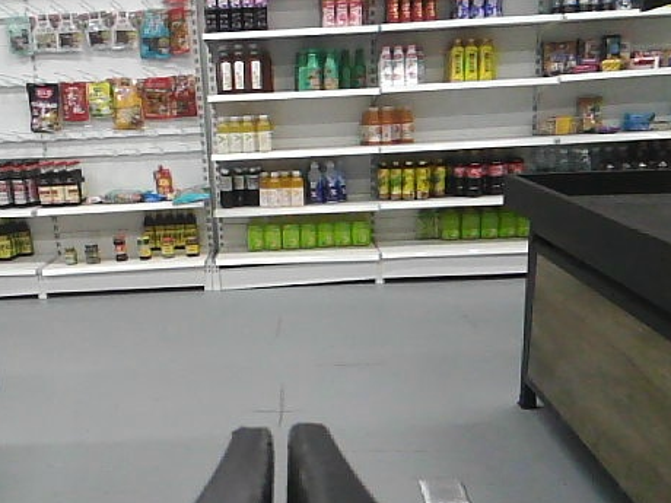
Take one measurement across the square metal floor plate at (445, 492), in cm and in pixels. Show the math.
Real size ~ 11.2 cm
Edges: (422, 492), (466, 492)
Size in pixels = 466 - 422 = 44 px
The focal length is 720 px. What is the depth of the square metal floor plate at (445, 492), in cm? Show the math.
Distance from the camera = focal length * real size / size in pixels = 720 * 11.2 / 44 = 183.3 cm
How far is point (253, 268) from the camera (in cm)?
382.7
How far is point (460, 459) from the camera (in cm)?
203.6
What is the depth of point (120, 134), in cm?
399.0
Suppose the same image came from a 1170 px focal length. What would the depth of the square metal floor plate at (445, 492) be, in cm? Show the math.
Distance from the camera = focal length * real size / size in pixels = 1170 * 11.2 / 44 = 297.8 cm
